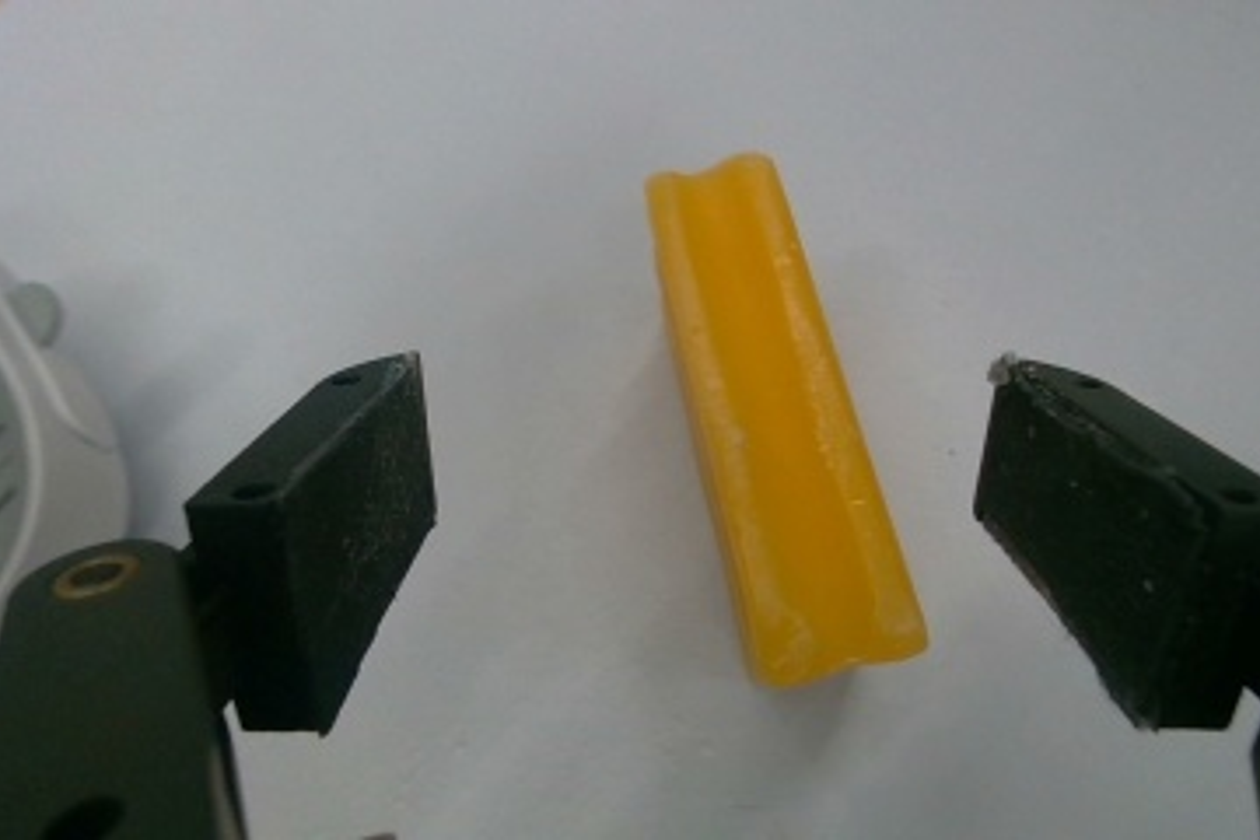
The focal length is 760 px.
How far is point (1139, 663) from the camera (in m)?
0.077
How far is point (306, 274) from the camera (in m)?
0.245
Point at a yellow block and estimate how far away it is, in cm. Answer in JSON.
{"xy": [820, 582], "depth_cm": 13.4}
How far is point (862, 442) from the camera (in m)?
0.143
